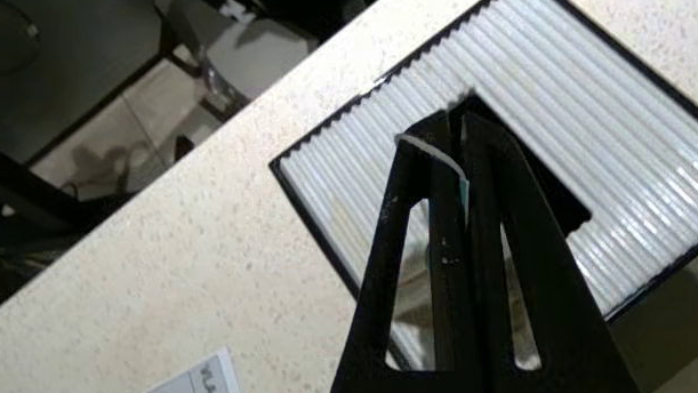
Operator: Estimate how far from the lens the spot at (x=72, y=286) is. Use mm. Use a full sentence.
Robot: From where the picture was taken, the spot at (x=72, y=286) is about 515 mm away.
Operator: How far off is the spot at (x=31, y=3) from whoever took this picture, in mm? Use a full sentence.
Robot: From where the picture was taken, the spot at (x=31, y=3) is about 1643 mm away.
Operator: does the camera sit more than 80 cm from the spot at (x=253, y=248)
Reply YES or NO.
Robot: NO
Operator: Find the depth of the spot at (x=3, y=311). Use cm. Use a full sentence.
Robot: The spot at (x=3, y=311) has a depth from the camera of 53.0 cm.
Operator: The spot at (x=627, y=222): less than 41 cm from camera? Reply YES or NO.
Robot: YES
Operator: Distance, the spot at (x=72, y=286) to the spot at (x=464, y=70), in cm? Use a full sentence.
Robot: The straight-line distance between the spot at (x=72, y=286) and the spot at (x=464, y=70) is 34.3 cm.
